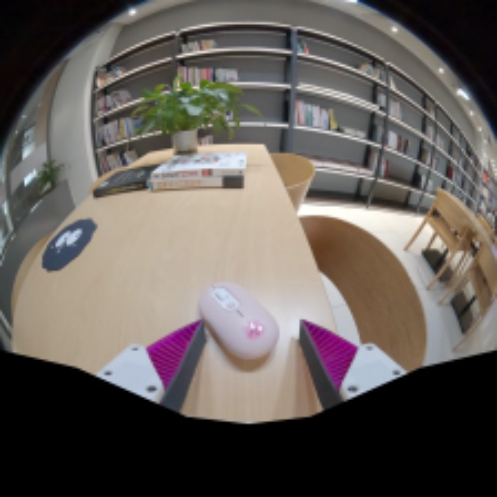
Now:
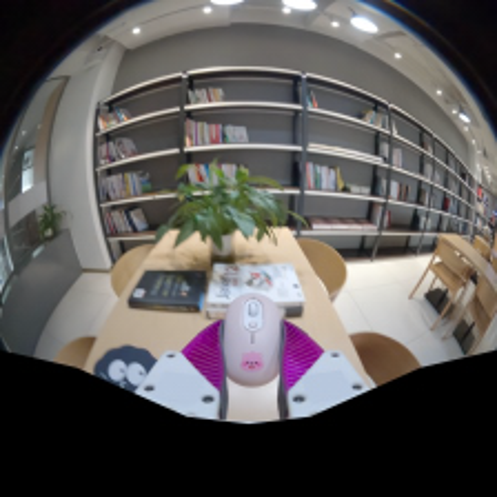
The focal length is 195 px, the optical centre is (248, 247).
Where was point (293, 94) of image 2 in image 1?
[286, 44]
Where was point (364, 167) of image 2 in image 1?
[360, 114]
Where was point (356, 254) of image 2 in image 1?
[351, 199]
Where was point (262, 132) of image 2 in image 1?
[253, 74]
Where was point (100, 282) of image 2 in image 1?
hidden
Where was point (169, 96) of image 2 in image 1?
[163, 51]
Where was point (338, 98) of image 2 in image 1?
[332, 50]
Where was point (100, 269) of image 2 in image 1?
hidden
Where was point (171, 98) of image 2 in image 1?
[165, 52]
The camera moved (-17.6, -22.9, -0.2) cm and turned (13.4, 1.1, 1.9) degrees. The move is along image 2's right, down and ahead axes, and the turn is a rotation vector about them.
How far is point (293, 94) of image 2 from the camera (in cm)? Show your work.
In image 1: (286, 44)
Lens distortion: too large to triangulate
Depth by eye ≈ 152.4 cm
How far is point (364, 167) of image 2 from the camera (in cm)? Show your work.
In image 1: (360, 114)
Lens distortion: too large to triangulate
Depth by eye ≈ 191.7 cm
